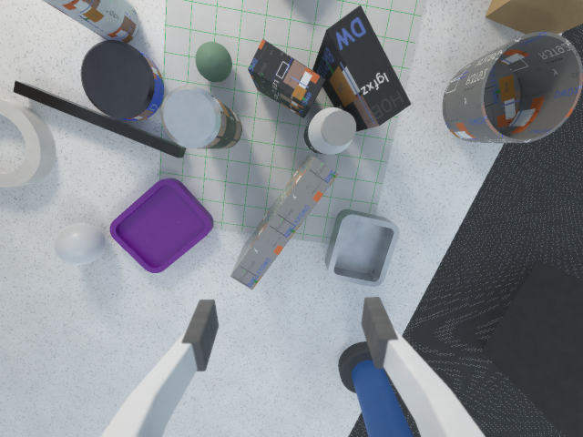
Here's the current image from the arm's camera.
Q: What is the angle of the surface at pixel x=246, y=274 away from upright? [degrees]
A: 90°
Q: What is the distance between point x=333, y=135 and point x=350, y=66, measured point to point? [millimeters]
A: 62 mm
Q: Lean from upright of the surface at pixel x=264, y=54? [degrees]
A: 90°
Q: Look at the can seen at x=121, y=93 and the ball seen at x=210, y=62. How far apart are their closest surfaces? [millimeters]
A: 50 mm
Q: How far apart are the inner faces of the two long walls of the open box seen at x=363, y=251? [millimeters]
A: 67 mm
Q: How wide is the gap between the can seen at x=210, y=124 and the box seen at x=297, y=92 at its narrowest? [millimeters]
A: 41 mm
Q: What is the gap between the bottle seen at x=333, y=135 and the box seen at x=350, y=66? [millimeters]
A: 12 mm
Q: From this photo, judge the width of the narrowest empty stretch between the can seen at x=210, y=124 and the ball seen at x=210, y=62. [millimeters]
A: 27 mm
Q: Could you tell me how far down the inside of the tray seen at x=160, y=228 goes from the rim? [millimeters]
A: 8 mm
